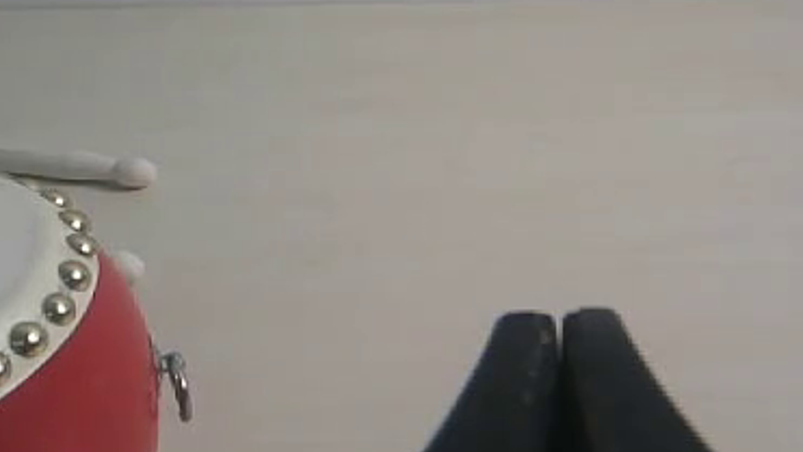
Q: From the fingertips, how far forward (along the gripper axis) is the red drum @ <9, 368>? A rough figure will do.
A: 13 centimeters
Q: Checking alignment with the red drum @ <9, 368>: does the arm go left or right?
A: left
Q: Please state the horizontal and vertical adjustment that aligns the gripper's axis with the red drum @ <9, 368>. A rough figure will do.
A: left 13 centimeters and down 8 centimeters
